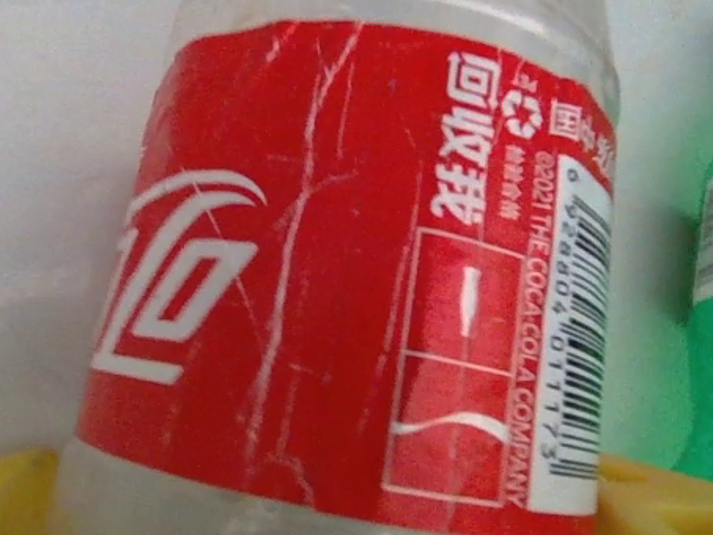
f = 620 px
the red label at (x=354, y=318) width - 5.7 cm
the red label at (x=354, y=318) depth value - 5.8 cm
